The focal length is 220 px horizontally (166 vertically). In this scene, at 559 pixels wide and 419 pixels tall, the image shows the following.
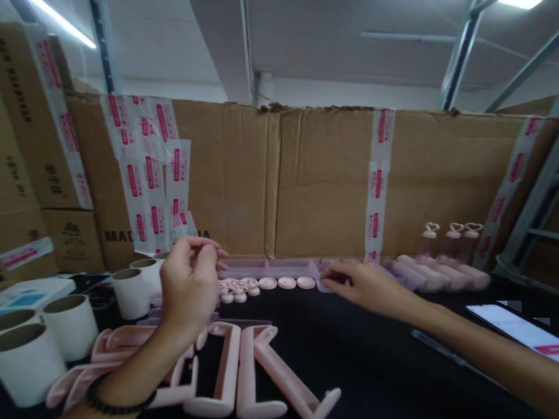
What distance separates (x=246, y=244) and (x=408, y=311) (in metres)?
0.364

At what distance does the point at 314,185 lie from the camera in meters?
0.511

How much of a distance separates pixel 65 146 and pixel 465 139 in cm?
82.7

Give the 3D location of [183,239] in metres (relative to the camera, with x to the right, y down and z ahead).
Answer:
(-0.112, 0.046, 0.251)

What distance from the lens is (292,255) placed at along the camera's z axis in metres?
0.551

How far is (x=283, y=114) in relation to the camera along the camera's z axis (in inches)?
18.04

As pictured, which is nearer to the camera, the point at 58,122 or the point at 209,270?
the point at 209,270

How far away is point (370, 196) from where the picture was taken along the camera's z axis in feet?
1.752

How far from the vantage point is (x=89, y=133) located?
420 millimetres

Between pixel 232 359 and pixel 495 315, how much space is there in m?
0.464

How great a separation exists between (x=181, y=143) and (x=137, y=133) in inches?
3.23

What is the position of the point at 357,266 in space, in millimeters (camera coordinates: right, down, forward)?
(108, 106, 305)

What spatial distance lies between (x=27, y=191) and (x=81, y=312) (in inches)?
15.01

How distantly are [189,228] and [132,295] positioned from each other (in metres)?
0.208

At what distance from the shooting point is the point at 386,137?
1.625 feet

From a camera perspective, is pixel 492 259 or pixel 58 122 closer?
pixel 58 122

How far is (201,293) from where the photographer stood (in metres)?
0.205

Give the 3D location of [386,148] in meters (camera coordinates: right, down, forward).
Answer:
(0.234, -0.174, 0.504)

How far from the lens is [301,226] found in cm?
53.4

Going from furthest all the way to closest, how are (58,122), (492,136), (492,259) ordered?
(492,259), (492,136), (58,122)

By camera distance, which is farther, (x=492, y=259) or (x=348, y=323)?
(x=492, y=259)

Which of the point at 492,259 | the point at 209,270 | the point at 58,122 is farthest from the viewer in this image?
the point at 492,259

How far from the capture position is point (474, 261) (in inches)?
24.89
